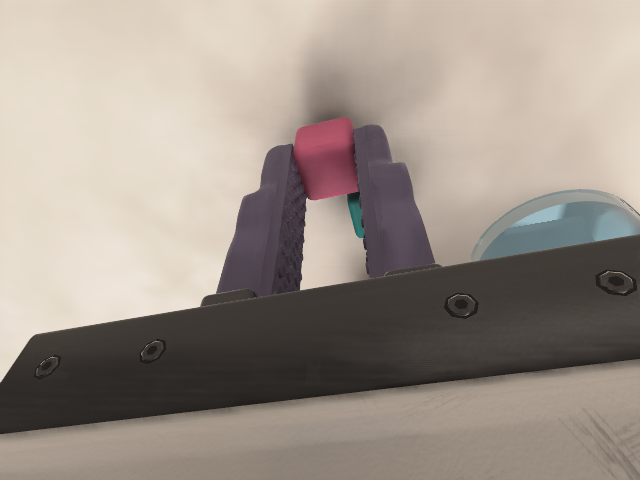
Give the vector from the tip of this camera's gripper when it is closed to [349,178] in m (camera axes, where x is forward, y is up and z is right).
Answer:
(-0.007, -0.008, 0.007)

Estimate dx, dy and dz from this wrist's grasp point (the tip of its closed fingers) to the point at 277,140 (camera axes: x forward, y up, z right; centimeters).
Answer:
(1.7, 1.1, -2.1)

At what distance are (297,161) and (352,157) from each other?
1.9cm

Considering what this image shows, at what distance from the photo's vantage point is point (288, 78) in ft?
0.494

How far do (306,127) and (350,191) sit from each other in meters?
0.029

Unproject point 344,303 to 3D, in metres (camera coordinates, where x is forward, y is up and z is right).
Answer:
(0.065, -0.010, 0.004)

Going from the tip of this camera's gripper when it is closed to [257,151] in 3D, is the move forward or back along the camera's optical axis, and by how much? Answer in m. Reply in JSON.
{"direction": "forward", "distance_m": 0.021}

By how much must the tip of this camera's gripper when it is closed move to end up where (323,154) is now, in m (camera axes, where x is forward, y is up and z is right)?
(-0.013, -0.001, -0.002)

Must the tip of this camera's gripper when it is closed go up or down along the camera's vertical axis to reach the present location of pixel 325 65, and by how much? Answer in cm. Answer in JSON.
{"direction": "up", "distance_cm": 3.4}

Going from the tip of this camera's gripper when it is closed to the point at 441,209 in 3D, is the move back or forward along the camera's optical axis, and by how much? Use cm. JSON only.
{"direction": "forward", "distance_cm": 3.9}

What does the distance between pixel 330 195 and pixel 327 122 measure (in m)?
0.027

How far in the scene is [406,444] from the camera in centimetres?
4.6

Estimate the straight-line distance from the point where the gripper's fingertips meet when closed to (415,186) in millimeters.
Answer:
51

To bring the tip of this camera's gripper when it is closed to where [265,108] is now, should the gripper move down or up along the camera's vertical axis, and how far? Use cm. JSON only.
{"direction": "up", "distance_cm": 2.2}

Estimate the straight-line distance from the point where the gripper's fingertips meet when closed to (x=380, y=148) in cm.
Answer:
2.9

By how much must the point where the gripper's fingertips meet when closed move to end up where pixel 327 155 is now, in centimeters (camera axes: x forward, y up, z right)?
(-1.2, -0.1, -0.1)

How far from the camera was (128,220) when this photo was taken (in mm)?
196

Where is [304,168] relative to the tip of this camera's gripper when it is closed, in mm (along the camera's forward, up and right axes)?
(-9, -5, -9)

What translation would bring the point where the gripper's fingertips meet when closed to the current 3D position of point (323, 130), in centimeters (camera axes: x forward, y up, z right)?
(-0.5, 0.9, -0.2)

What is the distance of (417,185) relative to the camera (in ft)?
0.592
